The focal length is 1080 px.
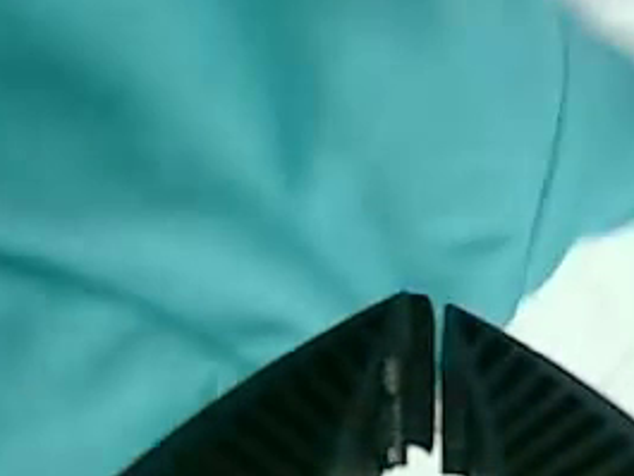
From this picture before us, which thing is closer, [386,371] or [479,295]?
[386,371]

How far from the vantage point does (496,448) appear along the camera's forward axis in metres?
0.107

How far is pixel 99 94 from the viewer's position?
18.8 cm

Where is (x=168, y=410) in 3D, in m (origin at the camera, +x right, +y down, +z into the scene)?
(-0.027, 0.032, 0.208)

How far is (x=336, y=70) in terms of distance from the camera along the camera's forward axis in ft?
0.595

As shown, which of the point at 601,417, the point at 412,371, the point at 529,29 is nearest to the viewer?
the point at 601,417

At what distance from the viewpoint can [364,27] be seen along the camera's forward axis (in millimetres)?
178

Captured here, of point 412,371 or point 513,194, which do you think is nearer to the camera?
point 412,371

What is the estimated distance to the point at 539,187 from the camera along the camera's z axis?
185 millimetres

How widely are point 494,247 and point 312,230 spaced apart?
3.2 centimetres

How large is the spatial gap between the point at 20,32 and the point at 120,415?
0.234 ft

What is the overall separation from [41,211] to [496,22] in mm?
85

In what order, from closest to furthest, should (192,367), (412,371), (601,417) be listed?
(601,417)
(412,371)
(192,367)

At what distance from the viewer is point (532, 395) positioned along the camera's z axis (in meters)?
0.115

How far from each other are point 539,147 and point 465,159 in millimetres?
13

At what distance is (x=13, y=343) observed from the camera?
20.7cm

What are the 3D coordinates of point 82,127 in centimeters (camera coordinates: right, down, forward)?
(-3.9, -1.9, 19.1)

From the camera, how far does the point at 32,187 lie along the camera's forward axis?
19.5 centimetres

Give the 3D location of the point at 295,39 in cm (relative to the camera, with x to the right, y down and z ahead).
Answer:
(-0.4, -3.3, 18.1)

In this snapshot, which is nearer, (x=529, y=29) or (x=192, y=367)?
(x=529, y=29)

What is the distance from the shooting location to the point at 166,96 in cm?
18.6

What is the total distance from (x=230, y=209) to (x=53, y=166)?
3.0 centimetres
